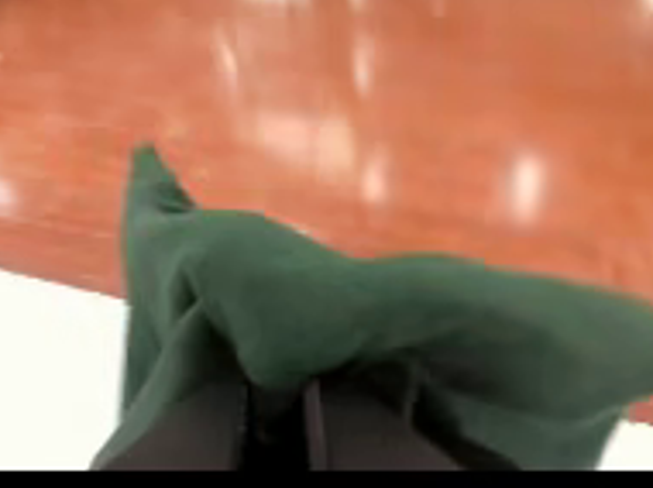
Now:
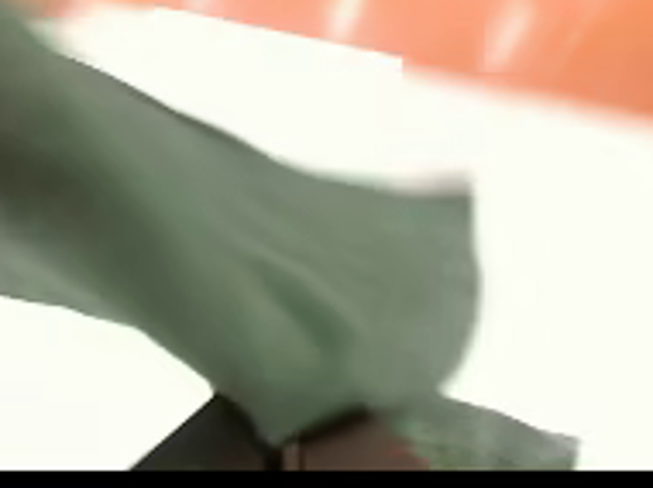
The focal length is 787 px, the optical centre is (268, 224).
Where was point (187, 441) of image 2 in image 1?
on the gripper
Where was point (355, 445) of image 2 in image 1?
on the gripper
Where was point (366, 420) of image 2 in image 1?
on the gripper
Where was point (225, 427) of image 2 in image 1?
on the gripper
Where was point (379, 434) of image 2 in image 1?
on the gripper
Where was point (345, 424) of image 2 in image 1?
on the gripper
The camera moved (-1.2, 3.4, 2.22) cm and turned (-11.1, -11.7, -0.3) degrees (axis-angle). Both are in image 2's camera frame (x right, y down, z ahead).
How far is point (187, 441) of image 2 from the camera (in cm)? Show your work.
Same point in image 1: it moves with the camera, so can't triangulate
Depth by eye ≈ 13.9 cm
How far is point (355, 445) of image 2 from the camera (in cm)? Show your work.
Same point in image 1: it moves with the camera, so can't triangulate
Depth by eye ≈ 14.0 cm
